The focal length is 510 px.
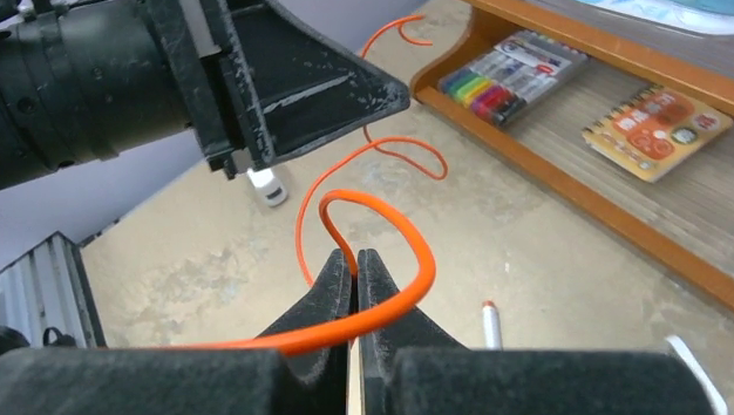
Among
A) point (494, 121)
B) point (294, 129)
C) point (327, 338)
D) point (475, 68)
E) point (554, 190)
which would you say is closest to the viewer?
point (327, 338)

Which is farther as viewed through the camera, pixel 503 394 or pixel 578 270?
pixel 578 270

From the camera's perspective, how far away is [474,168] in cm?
55.6

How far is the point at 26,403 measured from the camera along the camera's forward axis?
32 mm

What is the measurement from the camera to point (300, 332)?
84 millimetres

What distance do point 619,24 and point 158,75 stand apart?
1.174ft

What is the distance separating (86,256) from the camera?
0.68 m

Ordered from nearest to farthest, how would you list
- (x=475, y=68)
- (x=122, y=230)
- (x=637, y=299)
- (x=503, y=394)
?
1. (x=503, y=394)
2. (x=637, y=299)
3. (x=475, y=68)
4. (x=122, y=230)

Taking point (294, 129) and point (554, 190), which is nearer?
point (294, 129)

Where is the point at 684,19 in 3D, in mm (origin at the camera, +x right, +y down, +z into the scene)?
(233, -138, 373)

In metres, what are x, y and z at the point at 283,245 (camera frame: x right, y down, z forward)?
(-0.095, 0.043, 0.577)

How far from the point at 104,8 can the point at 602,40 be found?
34.5cm

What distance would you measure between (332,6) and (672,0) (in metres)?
0.49

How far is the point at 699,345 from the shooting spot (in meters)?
0.38

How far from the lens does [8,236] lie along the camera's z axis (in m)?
0.68

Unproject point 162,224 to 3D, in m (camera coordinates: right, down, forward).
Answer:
(-0.271, 0.022, 0.668)

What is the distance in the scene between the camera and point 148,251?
2.115ft

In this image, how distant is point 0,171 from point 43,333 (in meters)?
0.52

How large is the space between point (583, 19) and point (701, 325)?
0.26 m

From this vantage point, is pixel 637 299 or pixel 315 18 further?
pixel 315 18

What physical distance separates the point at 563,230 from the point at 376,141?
252mm

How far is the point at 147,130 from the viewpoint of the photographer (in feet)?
0.65

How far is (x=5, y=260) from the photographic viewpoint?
701 millimetres
